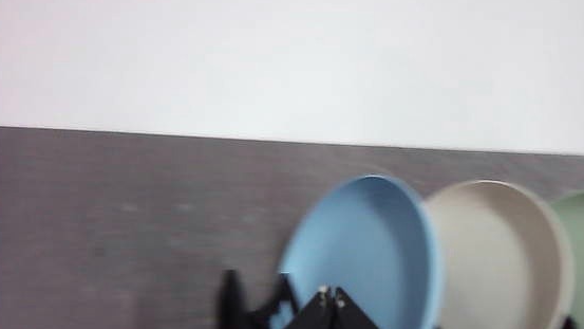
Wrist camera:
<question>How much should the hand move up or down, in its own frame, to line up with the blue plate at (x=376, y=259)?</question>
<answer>11.9 centimetres down</answer>
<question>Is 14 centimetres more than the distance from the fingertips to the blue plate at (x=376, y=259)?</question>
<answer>no</answer>
